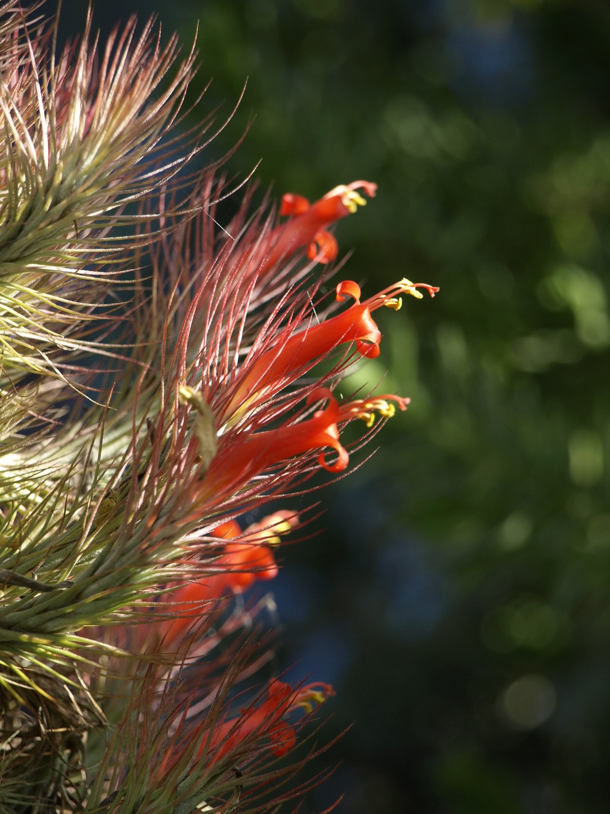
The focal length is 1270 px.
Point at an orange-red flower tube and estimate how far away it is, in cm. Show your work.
Location: (321, 341)
Edge pixels: (223, 414), (421, 283)
Size in the image = sqrt((421 - 223)^2 + (414 - 283)^2) = 237 px
Physical size: about 4.0 cm
Depth = focal length * physical size / size in the image = 1270 * 4.0 / 237 = 21.4 cm
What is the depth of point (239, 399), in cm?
21.0
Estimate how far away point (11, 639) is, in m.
0.198
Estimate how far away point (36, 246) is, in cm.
20.9
